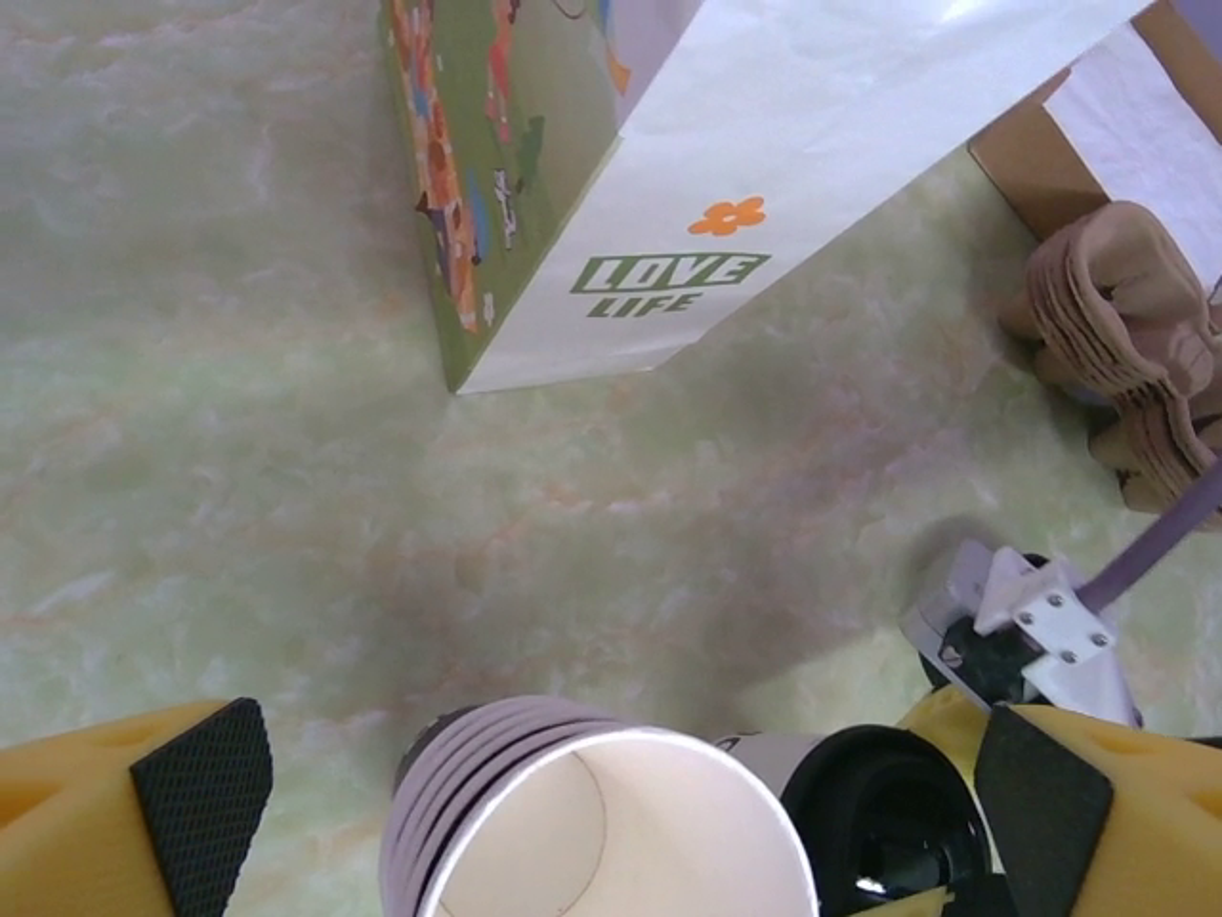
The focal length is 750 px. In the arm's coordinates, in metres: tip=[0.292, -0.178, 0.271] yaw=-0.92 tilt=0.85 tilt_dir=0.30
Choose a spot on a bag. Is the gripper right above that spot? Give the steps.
Bag: at (802, 172)
Where the gripper would land: (406, 674)
Offset right in the picture: about 0.081 m
Offset up in the picture: about 0.143 m
Picture right, in the arm's axes = (cos(yaw), sin(yaw)) = (cos(-0.92), sin(-0.92)) = (0.606, -0.796)
Picture up, in the arm's axes = (-sin(yaw), cos(yaw)) = (0.796, 0.606)
Move = offset right * picture right + offset up * picture up = 0.081 * (0.606, -0.796) + 0.143 * (0.796, 0.606) = (0.163, 0.022) m
Target = tip + move = (0.292, -0.178) + (0.163, 0.022) = (0.455, -0.156) m
Length of the move = sqrt(0.163^2 + 0.022^2) = 0.164 m
Lined up (within 0.02 m)? 0.164 >= 0.02, so no
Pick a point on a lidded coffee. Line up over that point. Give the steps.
Lidded coffee: at (888, 824)
Where the gripper would land: (406, 674)
Offset right in the picture: about 0.153 m
Offset up in the picture: about -0.048 m
Picture right, in the arm's axes = (cos(yaw), sin(yaw)) = (cos(-0.92), sin(-0.92)) = (0.606, -0.796)
Picture up, in the arm's axes = (-sin(yaw), cos(yaw)) = (0.796, 0.606)
Move = offset right * picture right + offset up * picture up = 0.153 * (0.606, -0.796) + (-0.048) * (0.796, 0.606) = (0.055, -0.151) m
Target = tip + move = (0.292, -0.178) + (0.055, -0.151) = (0.347, -0.329) m
Length of the move = sqrt(0.055^2 + (-0.151)^2) = 0.161 m
Lined up to begin with (within 0.02 m)? 0.161 >= 0.02, so no
